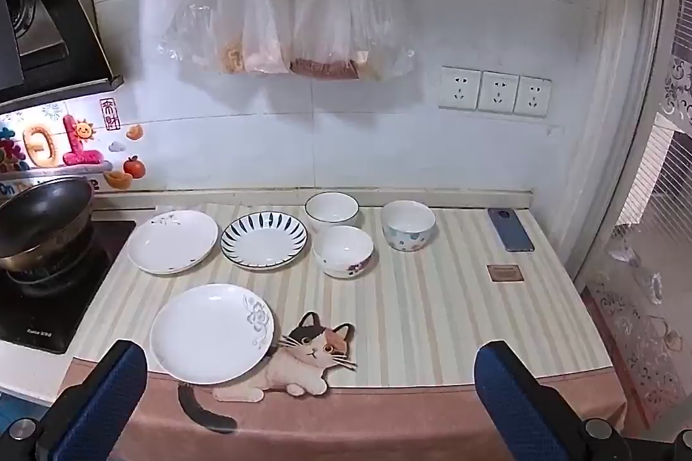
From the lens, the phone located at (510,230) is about 830 millimeters away.
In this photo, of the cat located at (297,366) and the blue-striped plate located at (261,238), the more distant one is the blue-striped plate.
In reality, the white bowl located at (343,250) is 115 millimeters wide.
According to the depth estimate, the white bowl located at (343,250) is 760 millimeters from the camera.
